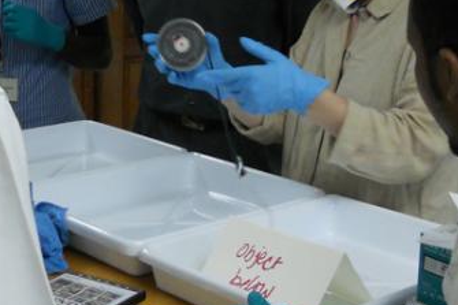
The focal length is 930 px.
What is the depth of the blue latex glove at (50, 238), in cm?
158.8
